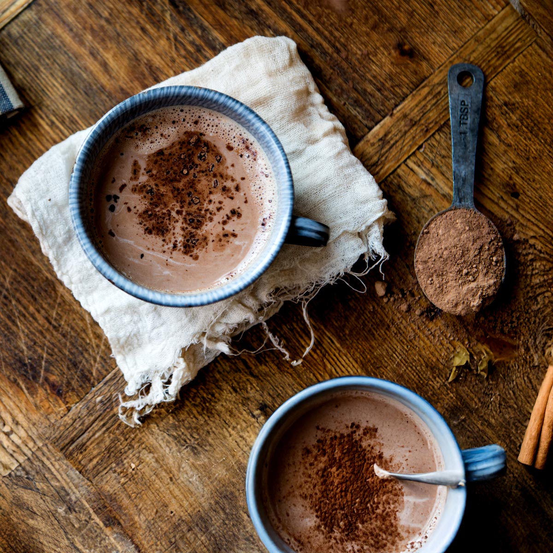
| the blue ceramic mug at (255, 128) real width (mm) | 95 |
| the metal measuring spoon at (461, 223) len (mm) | 121 |
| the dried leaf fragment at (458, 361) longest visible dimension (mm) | 19 |
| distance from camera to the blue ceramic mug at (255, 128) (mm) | 346 |
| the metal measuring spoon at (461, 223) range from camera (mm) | 378 |
